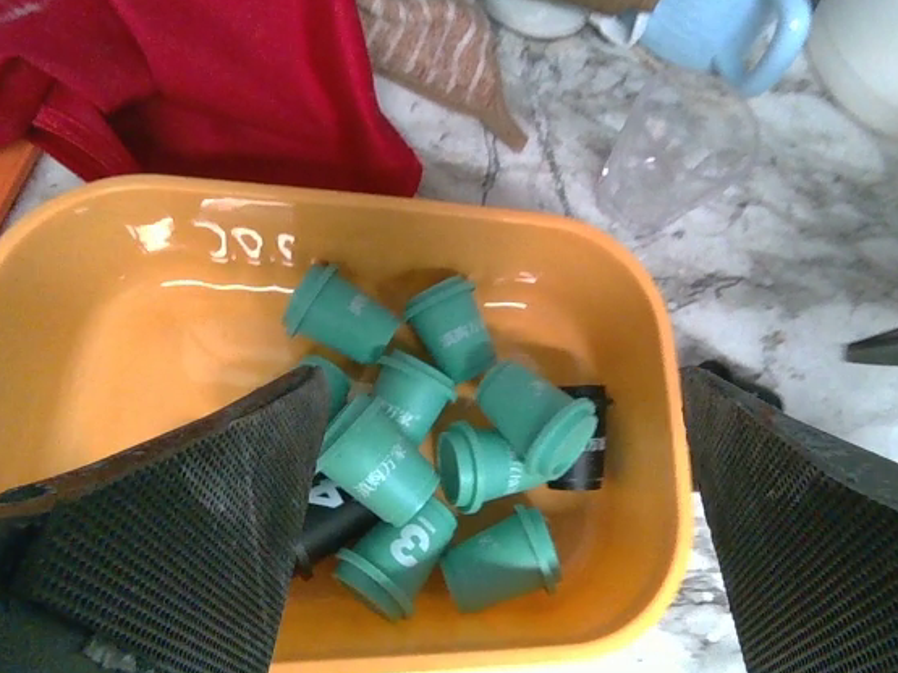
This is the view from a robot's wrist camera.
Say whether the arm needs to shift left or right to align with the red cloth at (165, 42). left
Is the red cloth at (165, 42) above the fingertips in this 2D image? yes
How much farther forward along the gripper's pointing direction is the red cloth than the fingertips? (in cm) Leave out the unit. 15.4
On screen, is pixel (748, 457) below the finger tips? yes
